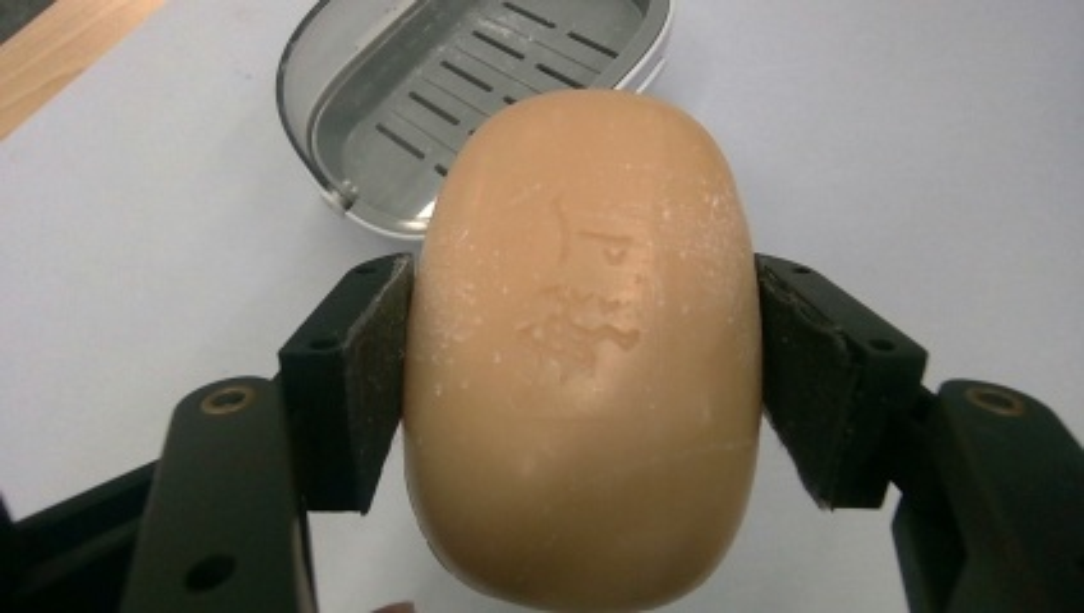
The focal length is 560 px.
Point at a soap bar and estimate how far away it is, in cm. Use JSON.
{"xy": [581, 397], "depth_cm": 7.3}
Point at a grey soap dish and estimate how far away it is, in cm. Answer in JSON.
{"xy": [400, 70], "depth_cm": 19.4}
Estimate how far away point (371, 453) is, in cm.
8.1
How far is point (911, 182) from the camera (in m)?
0.214
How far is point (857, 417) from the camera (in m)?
0.073
